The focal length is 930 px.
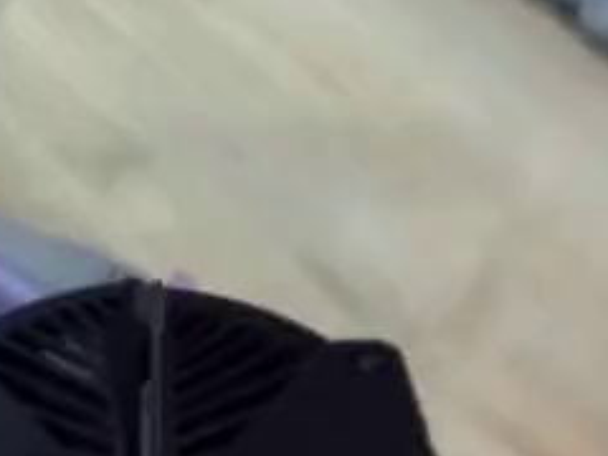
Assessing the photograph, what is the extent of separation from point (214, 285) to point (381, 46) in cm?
11.9

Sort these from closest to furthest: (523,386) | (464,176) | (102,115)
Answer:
(523,386) < (464,176) < (102,115)

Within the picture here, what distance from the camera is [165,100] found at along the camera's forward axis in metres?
0.39

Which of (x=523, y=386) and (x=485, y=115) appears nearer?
(x=523, y=386)

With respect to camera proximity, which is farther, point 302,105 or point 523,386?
point 302,105

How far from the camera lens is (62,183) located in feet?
1.26

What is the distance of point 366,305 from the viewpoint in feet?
1.15

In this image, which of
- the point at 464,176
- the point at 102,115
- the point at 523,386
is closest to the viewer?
the point at 523,386

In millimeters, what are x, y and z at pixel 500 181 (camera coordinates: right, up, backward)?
(71, 18, -361)

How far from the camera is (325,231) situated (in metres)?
0.36

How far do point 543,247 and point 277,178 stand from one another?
101mm

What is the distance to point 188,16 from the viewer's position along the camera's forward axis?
1.331 feet

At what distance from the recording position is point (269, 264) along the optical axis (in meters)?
0.36

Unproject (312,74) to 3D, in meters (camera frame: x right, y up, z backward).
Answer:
(0.003, 0.063, -0.387)

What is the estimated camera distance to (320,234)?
1.189 feet

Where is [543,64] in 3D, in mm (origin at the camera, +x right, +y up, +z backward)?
(90, 63, -375)

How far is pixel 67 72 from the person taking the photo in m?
0.41

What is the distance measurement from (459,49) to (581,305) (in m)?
0.11

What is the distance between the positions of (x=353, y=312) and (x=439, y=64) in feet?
0.35

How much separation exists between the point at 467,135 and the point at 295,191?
6.8cm

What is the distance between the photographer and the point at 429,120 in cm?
37.3

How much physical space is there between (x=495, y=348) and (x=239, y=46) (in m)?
0.16

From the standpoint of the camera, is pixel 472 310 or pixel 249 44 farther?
pixel 249 44
